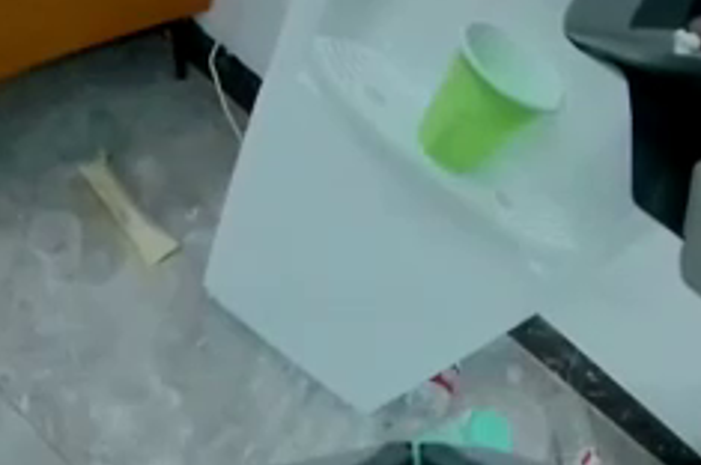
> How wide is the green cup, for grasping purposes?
About 51 mm, judging by the image.
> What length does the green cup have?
close to 87 mm
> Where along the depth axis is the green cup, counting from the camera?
Looks like 222 mm.
